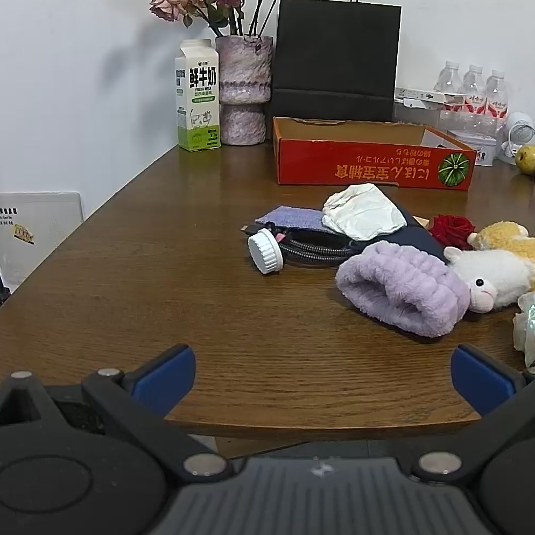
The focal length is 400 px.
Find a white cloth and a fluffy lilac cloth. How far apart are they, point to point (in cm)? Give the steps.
White cloth: at (359, 211), depth ~ 41.1 cm
Fluffy lilac cloth: at (395, 284), depth ~ 28.2 cm
Difference in the image plane ~ 6.5 cm
Depth difference = 41.1 - 28.2 = 12.9 cm
Straight-line distance = sqrt(difference in the image plane**2 + depth difference**2) = sqrt(6.5**2 + 12.9**2) = 14.4 cm
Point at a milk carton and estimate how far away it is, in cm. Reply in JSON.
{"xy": [198, 128], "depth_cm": 76.4}
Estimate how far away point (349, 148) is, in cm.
58.6
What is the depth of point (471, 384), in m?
0.123
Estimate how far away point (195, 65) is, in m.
0.704
